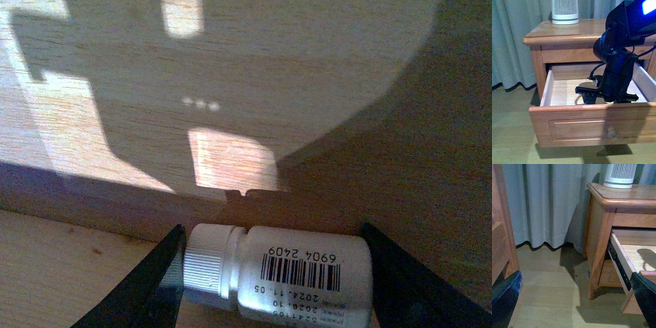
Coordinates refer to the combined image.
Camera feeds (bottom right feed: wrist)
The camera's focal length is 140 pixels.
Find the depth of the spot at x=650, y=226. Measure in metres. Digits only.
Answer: 0.487
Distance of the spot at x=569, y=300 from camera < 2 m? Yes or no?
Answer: Yes.
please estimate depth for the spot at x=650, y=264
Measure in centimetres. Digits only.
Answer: 40.4
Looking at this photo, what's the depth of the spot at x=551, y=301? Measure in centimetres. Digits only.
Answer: 64.4
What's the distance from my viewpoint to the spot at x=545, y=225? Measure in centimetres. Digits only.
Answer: 96.3
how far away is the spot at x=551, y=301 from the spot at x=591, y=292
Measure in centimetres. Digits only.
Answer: 19.2
